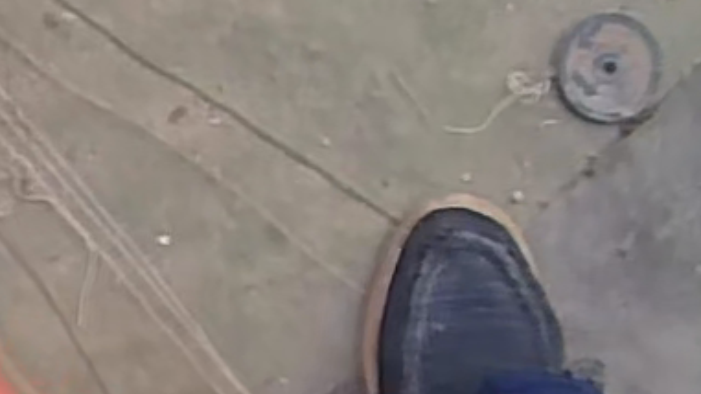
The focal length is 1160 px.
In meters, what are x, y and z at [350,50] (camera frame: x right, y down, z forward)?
(0.000, -0.080, 0.634)

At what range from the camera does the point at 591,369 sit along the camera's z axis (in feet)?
2.162

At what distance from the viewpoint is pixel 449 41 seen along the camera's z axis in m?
0.634

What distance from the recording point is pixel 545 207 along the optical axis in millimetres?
644

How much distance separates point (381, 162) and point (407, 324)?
98mm

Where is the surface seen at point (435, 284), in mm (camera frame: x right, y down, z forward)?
(45, 46, 607)

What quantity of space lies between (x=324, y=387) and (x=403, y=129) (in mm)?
150

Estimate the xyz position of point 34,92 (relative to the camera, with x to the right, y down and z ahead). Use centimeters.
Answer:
(-17.2, -5.6, 63.0)

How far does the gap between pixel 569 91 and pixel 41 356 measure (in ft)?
1.061

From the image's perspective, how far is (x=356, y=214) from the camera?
2.095 ft

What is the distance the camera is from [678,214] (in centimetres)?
64.6

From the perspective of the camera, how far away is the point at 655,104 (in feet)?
2.085

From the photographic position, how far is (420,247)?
24.41 inches

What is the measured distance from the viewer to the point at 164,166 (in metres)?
0.638

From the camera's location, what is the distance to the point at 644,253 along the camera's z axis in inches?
25.54

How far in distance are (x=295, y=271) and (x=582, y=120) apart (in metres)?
0.179

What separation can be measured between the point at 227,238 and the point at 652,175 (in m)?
0.237

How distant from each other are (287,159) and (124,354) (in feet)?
0.462
